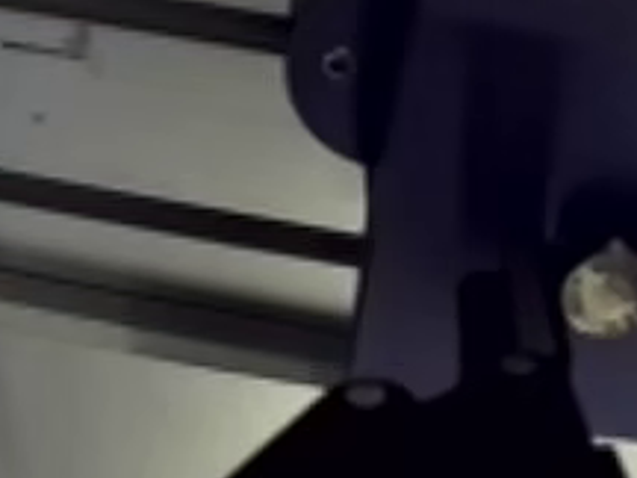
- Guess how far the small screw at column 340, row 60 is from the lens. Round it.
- 9 in
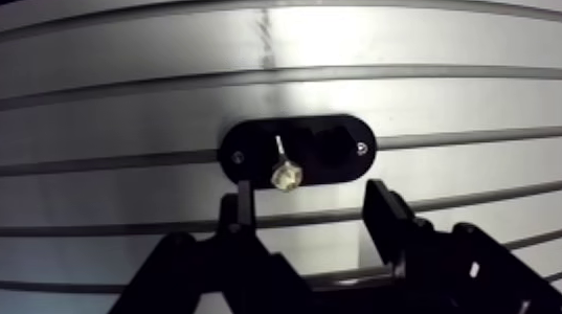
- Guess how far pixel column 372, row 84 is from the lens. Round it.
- 10 in
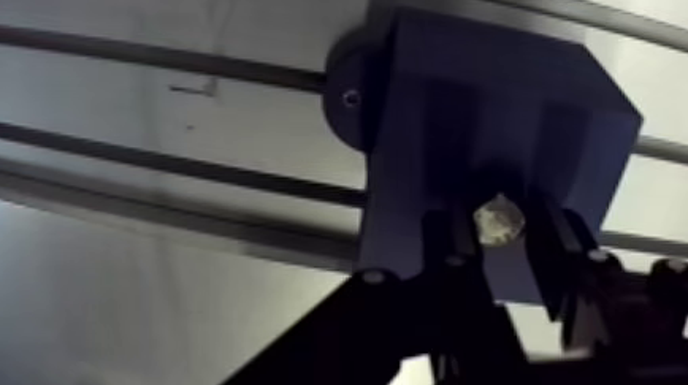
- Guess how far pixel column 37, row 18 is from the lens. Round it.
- 9 in
